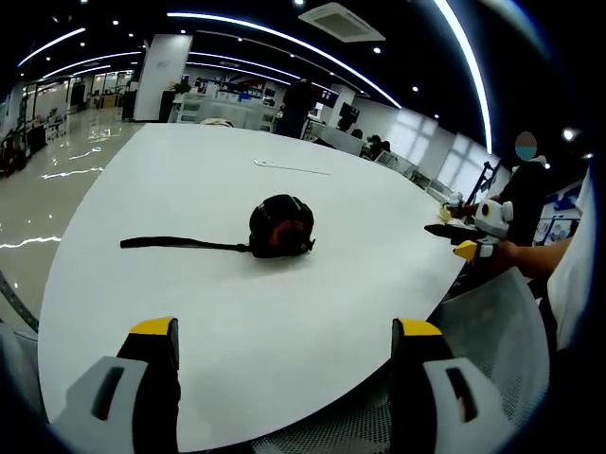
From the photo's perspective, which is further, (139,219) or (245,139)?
(245,139)

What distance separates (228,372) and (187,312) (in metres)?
0.07

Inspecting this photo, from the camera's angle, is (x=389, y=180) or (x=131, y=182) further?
(x=389, y=180)

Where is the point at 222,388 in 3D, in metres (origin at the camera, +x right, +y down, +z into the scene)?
(-0.064, 0.137, 0.124)

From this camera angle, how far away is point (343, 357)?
18.5cm

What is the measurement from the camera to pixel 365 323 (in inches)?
9.20

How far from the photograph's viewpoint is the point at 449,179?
14.111ft

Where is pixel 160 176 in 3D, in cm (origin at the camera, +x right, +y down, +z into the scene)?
(-29.7, -12.0, 35.5)

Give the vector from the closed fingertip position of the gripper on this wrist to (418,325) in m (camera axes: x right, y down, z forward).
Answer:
(0.067, -0.004, -0.027)

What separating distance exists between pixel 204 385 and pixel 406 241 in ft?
1.80

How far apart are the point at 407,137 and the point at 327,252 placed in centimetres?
666.1

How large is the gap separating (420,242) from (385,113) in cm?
702.9

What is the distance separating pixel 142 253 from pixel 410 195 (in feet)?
4.34

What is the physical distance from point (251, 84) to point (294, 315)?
7093 mm

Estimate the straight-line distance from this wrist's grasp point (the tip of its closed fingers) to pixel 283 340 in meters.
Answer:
0.09

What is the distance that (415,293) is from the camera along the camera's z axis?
31.9 cm

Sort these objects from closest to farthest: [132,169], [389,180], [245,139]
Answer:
[132,169] → [245,139] → [389,180]

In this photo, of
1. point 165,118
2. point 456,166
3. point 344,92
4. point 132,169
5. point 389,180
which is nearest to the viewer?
point 132,169

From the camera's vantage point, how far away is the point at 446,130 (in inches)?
161.18

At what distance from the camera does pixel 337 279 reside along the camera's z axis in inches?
11.38

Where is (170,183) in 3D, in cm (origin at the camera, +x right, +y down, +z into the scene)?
(-25.9, -10.0, 34.9)

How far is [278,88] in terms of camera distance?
5.43 metres

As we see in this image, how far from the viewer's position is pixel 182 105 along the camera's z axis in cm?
222.8

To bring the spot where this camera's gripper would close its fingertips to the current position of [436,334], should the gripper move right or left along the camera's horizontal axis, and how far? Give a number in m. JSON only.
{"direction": "right", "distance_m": 0.074}

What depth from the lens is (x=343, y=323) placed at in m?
0.23

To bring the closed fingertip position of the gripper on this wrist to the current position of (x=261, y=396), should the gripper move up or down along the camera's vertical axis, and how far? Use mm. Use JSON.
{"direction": "down", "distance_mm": 89}

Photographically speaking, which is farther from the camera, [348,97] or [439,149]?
[348,97]
